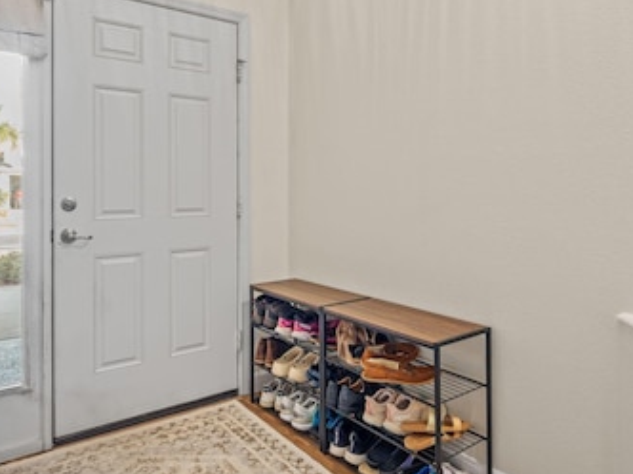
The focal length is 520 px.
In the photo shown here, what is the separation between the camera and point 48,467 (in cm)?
219

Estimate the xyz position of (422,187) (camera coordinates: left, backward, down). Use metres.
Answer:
(-0.45, -2.25, -0.22)

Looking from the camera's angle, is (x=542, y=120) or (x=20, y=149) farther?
(x=20, y=149)

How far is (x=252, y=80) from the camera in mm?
2904

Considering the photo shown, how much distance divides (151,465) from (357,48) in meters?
2.10

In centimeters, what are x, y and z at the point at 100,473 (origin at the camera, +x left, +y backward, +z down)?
(88, -215, 95)

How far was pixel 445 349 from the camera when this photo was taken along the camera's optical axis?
218cm

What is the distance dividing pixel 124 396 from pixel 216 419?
1.50 feet

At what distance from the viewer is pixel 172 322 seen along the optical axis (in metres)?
2.71

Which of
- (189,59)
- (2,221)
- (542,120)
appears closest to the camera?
(542,120)

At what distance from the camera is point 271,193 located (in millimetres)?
3016

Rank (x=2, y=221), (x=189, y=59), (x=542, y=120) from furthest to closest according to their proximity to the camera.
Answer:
1. (x=189, y=59)
2. (x=2, y=221)
3. (x=542, y=120)

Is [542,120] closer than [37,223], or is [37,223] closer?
[542,120]

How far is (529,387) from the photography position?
1889 millimetres

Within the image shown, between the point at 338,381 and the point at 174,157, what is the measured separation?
54.0 inches

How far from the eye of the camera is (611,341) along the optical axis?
165 centimetres

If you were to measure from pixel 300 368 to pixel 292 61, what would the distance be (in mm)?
1705

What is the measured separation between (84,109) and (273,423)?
1756mm

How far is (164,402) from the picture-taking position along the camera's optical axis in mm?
2697

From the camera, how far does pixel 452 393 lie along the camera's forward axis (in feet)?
6.99

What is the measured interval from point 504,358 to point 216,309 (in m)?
1.52

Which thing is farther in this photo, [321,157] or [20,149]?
[321,157]

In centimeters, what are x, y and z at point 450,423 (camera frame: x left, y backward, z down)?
(-52, -207, 72)
